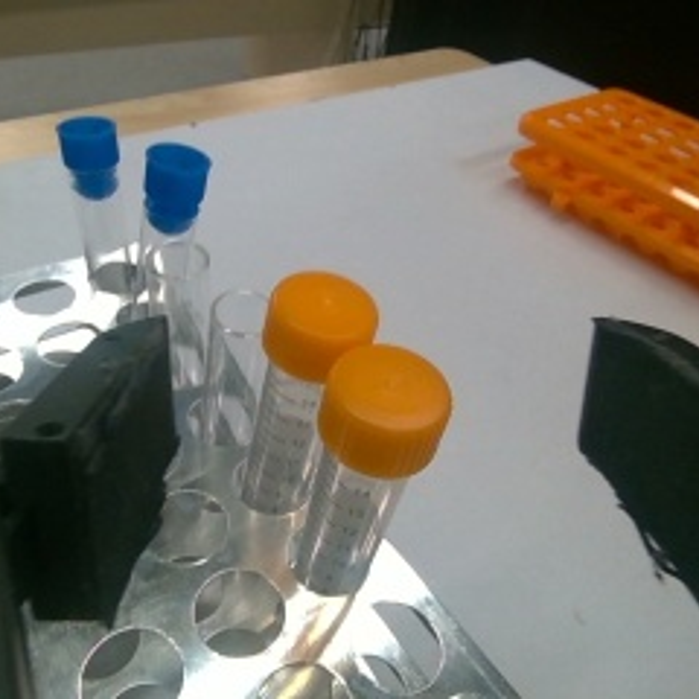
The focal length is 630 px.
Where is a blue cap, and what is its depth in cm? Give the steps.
Position in the image: (176, 182)
Endpoints: (162, 232), (181, 147)
Apparent size = sqrt((181 - 162)^2 + (232 - 147)^2) = 87 px
Actual size ≈ 2.2 cm
Distance = focal length * actual size / apparent size = 630 * 2.2 / 87 = 15.9 cm
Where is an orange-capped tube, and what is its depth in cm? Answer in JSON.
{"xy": [385, 412], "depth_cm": 9.8}
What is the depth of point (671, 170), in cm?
37.7
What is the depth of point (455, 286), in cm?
35.0
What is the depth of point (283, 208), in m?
0.390
